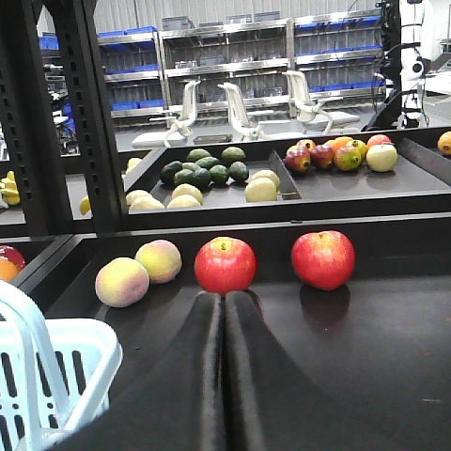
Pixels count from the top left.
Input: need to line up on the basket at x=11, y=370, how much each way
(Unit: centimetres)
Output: left 18 centimeters; down 21 centimeters
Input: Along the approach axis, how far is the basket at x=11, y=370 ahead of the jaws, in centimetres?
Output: 24 centimeters
